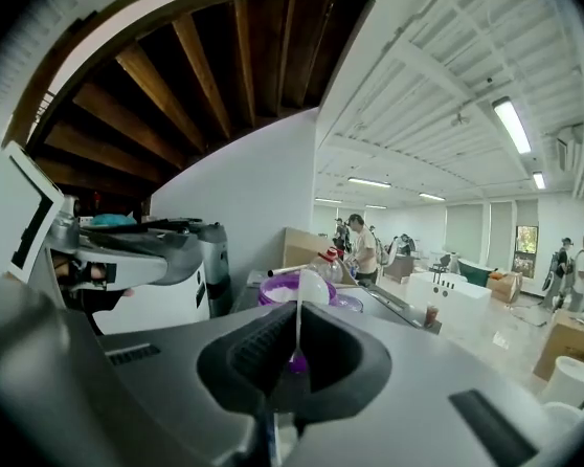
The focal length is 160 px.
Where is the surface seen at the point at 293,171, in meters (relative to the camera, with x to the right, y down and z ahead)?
(0.012, -0.656, 1.591)

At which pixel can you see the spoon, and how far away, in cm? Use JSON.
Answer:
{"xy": [308, 290], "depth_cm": 12.2}

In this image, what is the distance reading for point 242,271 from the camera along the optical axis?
1.585m

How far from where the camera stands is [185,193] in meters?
1.400

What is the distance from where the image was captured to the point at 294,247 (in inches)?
57.01

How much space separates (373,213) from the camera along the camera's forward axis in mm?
5421

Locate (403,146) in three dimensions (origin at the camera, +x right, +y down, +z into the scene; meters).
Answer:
(1.857, -1.458, 2.069)

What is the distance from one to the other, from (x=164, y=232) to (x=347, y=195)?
16.384 ft

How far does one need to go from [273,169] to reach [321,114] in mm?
808

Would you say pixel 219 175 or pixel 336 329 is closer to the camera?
pixel 336 329

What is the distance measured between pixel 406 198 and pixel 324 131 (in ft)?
13.124

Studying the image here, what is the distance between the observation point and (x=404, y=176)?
10.539ft

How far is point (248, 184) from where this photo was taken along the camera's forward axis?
1.511 metres

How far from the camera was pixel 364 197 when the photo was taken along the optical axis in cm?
474.3

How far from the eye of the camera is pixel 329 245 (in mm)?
1610

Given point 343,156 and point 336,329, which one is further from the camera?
point 343,156

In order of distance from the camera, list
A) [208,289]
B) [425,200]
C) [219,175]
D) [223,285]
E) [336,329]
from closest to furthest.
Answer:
1. [336,329]
2. [208,289]
3. [223,285]
4. [219,175]
5. [425,200]

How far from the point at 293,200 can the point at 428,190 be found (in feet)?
14.745

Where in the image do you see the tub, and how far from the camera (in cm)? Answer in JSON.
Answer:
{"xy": [286, 290], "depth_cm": 38.0}
